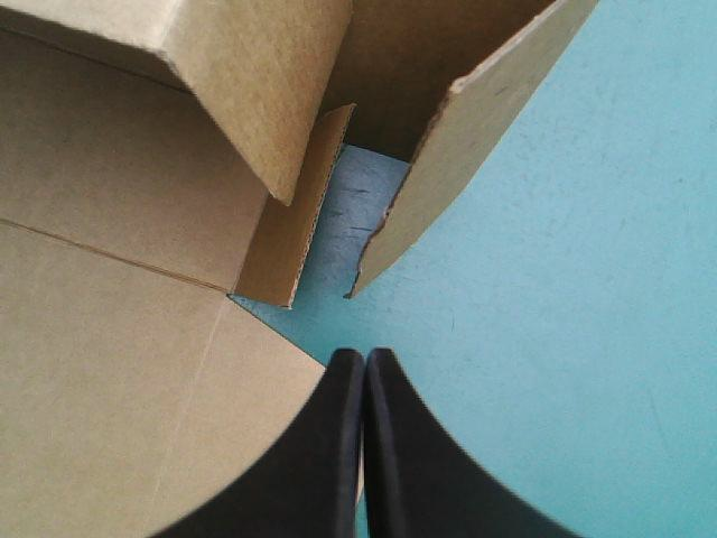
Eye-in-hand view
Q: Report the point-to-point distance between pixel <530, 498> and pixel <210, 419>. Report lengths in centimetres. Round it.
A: 17 centimetres
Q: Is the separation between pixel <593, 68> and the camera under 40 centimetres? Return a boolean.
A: true
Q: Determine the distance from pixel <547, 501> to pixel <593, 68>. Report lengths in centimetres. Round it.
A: 24 centimetres
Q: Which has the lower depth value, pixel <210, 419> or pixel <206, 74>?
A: pixel <206, 74>
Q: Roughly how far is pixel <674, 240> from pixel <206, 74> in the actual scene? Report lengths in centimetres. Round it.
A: 28 centimetres
